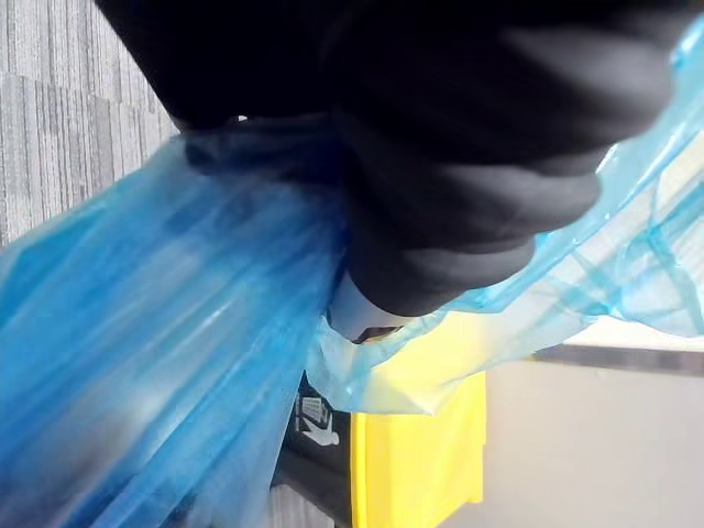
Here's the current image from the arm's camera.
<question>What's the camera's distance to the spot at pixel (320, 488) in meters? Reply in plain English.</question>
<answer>The depth is 0.490 metres.</answer>
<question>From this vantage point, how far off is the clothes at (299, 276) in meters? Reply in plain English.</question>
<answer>I can't tell, because I don't see any clothes.</answer>
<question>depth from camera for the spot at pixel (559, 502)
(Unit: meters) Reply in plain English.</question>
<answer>Around 0.560 metres.</answer>
